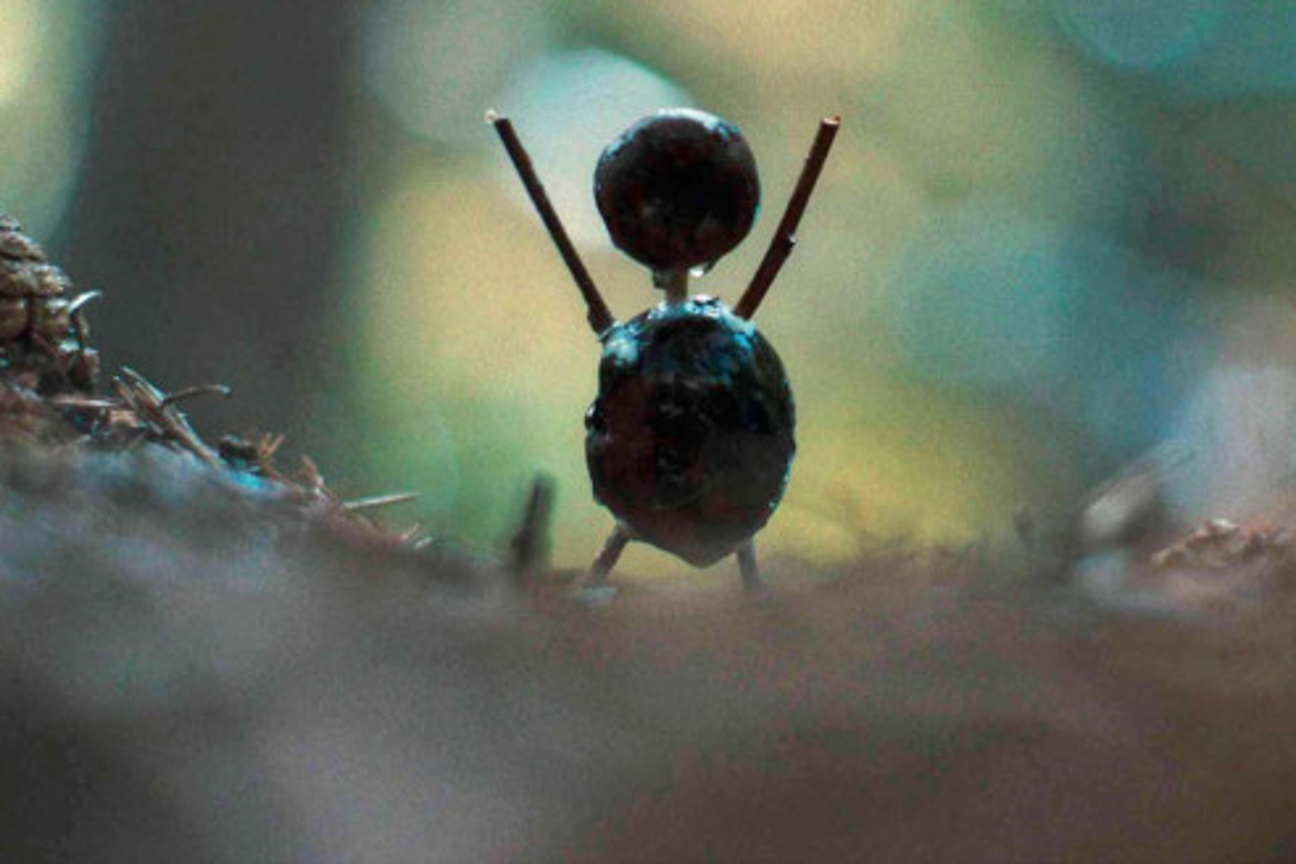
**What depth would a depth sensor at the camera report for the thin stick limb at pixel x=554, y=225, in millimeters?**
197

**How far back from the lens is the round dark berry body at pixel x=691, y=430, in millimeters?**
186

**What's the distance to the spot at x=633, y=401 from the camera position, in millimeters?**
188

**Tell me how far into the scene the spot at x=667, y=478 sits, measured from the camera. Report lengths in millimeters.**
187

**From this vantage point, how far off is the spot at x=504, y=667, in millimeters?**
117

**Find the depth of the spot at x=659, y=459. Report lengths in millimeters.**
187

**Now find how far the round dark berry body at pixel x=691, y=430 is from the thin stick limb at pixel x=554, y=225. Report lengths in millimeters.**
22

